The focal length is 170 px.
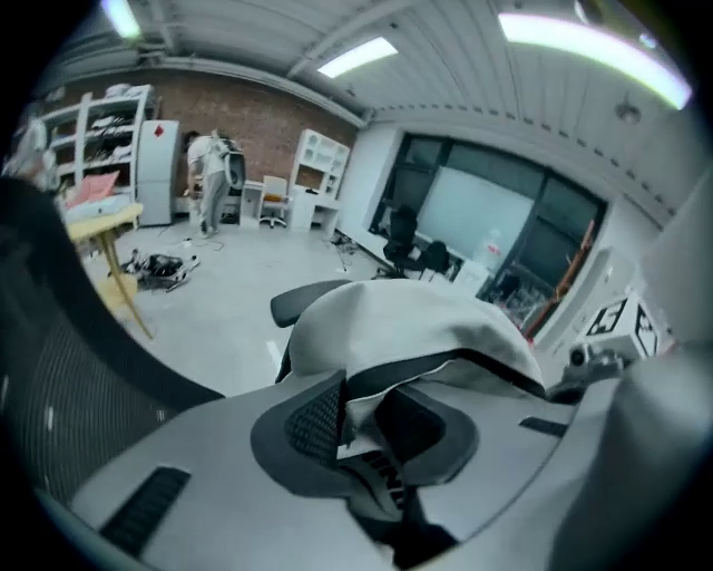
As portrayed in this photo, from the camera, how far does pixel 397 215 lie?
2.429m

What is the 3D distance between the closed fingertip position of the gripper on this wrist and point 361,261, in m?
2.942

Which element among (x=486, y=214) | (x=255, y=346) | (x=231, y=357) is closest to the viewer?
(x=231, y=357)

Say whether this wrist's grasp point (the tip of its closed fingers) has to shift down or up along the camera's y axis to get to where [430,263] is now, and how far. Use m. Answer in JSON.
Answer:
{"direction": "up", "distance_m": 0.438}

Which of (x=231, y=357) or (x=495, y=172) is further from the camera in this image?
(x=495, y=172)

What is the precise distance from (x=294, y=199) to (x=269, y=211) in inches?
24.15

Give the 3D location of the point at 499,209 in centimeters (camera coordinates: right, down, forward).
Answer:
(211.8, -120.4, 199.1)

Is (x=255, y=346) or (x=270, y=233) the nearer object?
(x=255, y=346)

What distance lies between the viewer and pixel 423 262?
8.428 ft

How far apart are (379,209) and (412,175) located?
1024mm

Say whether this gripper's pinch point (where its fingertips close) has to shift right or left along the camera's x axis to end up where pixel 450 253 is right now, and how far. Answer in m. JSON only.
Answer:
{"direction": "right", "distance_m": 1.534}

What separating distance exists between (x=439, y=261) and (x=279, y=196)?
10.497 ft

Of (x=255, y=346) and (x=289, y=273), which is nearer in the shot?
(x=255, y=346)

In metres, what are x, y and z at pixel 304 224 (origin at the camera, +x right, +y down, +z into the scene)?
(-1.135, -1.287, 3.203)

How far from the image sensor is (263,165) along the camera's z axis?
253.3cm

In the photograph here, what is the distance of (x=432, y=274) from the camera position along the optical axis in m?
2.556

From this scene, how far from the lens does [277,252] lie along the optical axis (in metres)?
2.167

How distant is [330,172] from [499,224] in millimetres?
3416

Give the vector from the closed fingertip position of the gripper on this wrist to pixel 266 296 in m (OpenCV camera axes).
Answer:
(-0.864, 0.021, 1.308)

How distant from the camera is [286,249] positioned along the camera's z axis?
92.32 inches

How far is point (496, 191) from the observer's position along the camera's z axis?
1.969 metres

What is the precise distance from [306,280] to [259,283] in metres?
0.529

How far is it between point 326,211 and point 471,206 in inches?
120.96

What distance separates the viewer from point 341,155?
313.3 centimetres

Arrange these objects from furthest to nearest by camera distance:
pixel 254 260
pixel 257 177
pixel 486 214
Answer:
pixel 257 177
pixel 486 214
pixel 254 260

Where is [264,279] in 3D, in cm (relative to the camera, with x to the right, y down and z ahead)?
(-99.3, -8.9, 160.0)

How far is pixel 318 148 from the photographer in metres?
2.765
